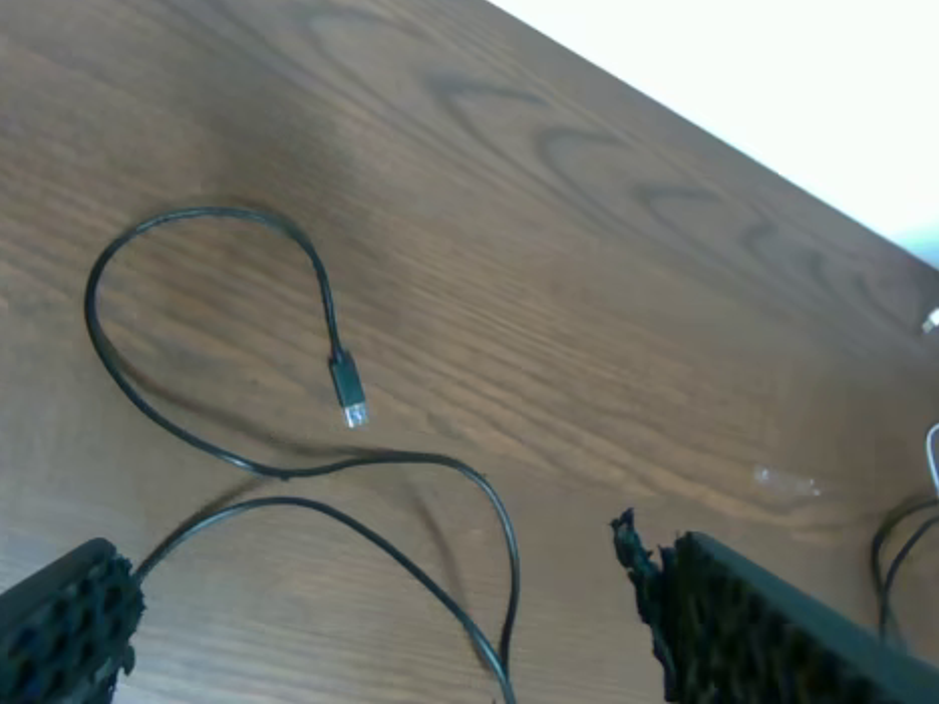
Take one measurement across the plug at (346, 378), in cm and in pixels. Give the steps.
Real size ≈ 4.7 cm
Opposite edges: (338, 349), (359, 425)
Apparent size = √((359 − 338)² + (425 − 349)²) = 79 px
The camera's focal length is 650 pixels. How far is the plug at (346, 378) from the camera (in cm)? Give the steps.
Depth = focal length × real size / apparent size = 650 × 4.7 / 79 = 38.7 cm
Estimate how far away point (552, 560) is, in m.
0.434
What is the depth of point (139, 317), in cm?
35.2
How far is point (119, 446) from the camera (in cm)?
33.4
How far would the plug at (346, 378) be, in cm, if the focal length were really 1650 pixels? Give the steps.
Depth = focal length × real size / apparent size = 1650 × 4.7 / 79 = 98.2 cm
